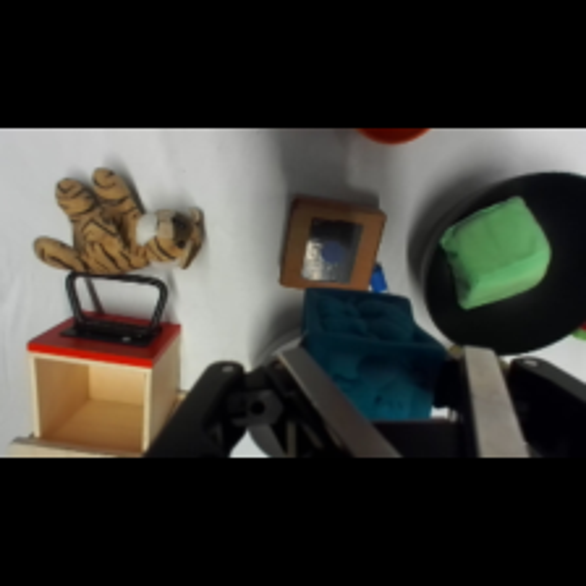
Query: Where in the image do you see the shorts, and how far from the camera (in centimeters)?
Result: I can't tell, because I don't see any shorts.
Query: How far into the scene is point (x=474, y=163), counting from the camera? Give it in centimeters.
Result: Approx. 30.6 centimetres
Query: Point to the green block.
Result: (x=495, y=252)
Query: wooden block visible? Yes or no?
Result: Yes
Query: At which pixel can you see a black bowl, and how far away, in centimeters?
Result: (x=438, y=281), 34.1 centimetres
